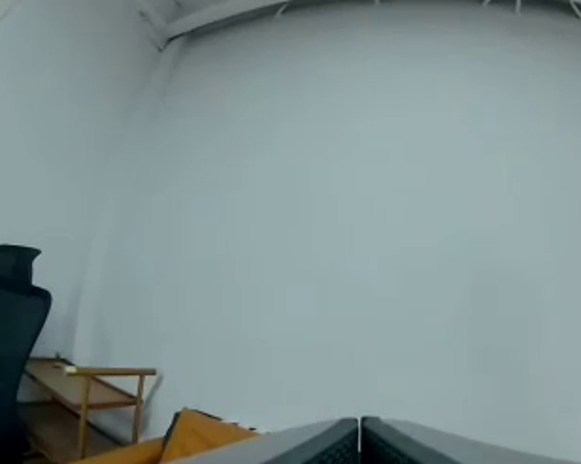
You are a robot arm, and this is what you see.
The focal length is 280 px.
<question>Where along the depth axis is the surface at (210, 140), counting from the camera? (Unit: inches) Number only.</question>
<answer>52.9</answer>
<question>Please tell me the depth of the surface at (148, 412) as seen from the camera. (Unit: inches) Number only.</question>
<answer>39.4</answer>
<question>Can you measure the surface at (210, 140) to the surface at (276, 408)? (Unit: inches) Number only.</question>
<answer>45.8</answer>
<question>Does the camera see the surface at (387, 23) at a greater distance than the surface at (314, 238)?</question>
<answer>yes</answer>
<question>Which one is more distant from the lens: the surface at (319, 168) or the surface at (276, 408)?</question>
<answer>surface at (319, 168)</answer>
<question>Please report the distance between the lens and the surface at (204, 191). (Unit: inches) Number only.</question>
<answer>48.8</answer>
